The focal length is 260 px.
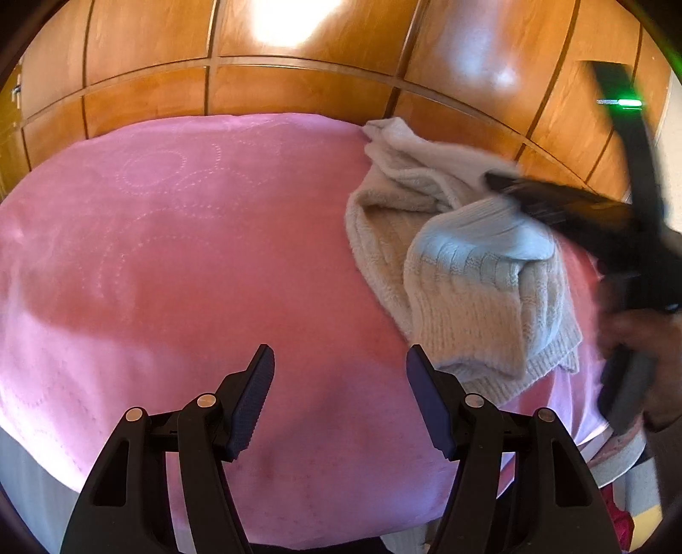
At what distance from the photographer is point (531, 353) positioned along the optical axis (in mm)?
152

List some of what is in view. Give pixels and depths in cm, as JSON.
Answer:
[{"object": "pink blanket", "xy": [192, 239], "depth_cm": 19.7}, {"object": "cream knitted sweater", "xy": [460, 264], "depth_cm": 17.5}, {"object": "glossy wooden wardrobe wall", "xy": [299, 85], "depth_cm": 41.6}]

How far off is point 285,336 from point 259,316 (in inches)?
0.90

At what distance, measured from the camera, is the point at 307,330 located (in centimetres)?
17.0

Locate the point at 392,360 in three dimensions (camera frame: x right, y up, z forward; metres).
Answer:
(0.032, -0.051, 0.169)

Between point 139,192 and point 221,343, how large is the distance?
227 mm

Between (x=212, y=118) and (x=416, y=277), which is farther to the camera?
(x=212, y=118)

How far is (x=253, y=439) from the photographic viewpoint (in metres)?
0.118

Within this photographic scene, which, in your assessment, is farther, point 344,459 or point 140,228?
point 140,228

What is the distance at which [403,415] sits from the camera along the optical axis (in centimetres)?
14.5

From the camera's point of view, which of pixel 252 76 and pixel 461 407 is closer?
pixel 461 407

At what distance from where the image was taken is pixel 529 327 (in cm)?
15.0

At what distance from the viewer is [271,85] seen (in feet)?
1.335

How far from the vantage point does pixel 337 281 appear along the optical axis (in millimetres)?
203

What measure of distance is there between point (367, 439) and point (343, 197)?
24.2cm

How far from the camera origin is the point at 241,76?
14.81 inches

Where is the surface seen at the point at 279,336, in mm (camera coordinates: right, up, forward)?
(-41, -33, 162)
